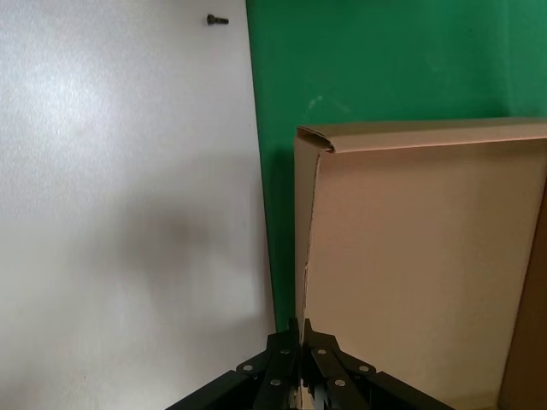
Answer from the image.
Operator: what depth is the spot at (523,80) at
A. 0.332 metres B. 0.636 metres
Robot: A. 0.332 metres
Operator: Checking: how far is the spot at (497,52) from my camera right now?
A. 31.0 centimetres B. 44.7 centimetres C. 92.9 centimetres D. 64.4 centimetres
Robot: A. 31.0 centimetres
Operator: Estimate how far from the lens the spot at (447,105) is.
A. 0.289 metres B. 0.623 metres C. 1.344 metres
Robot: A. 0.289 metres
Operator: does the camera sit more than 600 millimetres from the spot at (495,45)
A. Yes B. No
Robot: B. No
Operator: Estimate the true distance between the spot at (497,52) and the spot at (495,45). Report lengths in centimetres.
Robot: 0.7 centimetres
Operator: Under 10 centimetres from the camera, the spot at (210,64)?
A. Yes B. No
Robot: B. No
